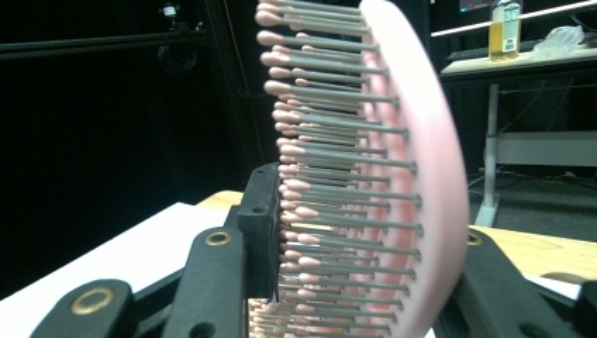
**Question:** Check: the surface at 85,100 nearer than 60 cm to camera? Return a boolean.
**Answer:** false

**Question:** How far back from the lens is the surface at 513,211? Measure in cm. Number only.
**Answer:** 145.7

**Question:** Let me know the depth of the surface at 59,107. Measure in cm. Number only.
**Answer:** 91.5

**Question:** From where this photo was taken, how far away is the surface at 79,57? Measure in cm. Number only.
**Answer:** 94.2

**Question:** quick q: the surface at 14,127 farther from cam than the surface at 497,199? Return a boolean.
**Answer:** false

